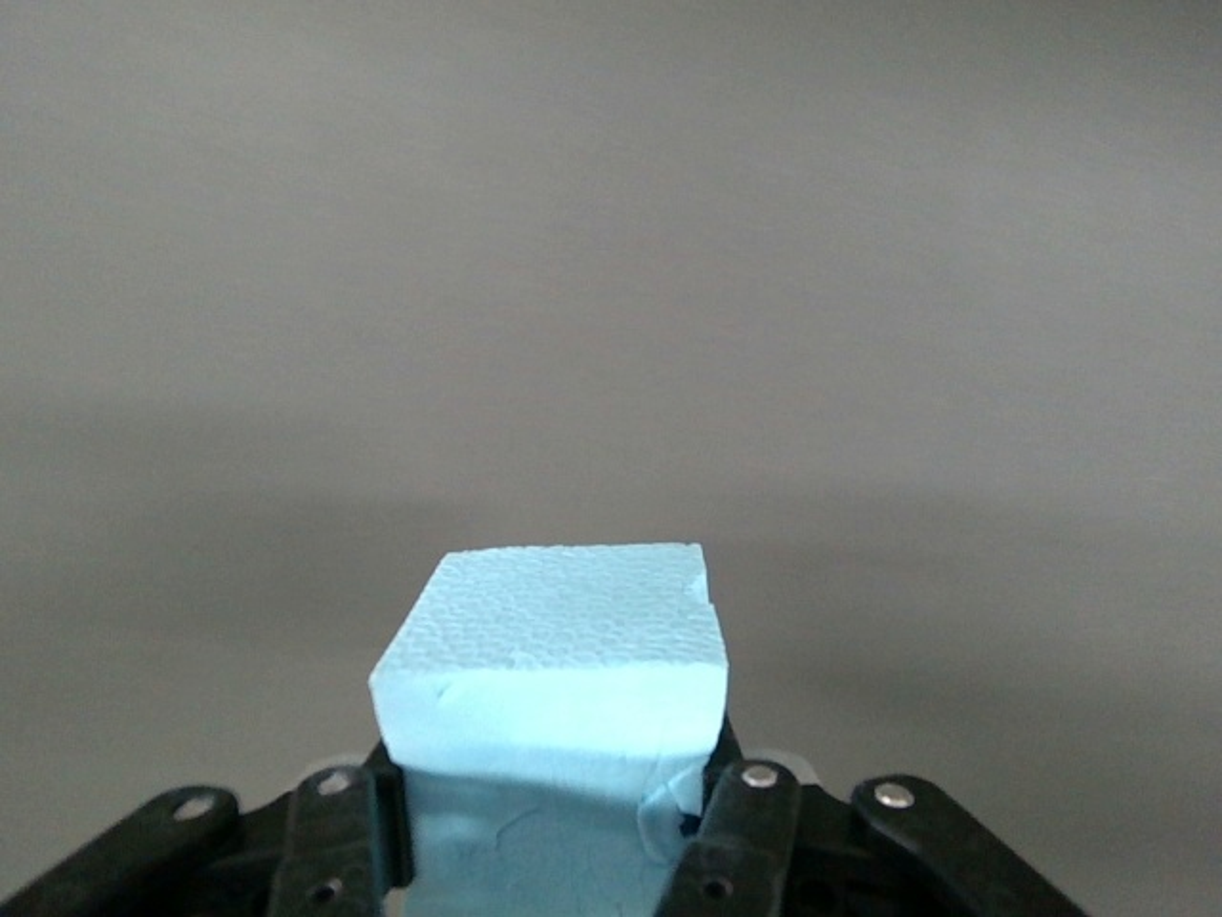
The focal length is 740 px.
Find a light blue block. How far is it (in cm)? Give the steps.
Pixel: (548, 682)
Opposite edges: (382, 730), (718, 730)
Span in pixels = 718 - 382 = 336 px
Real span ≈ 5.5 cm
Distance = focal length * real span / span in pixels = 740 * 5.5 / 336 = 12.1 cm
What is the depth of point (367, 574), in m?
0.366
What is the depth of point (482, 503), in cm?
35.8
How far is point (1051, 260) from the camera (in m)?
0.331
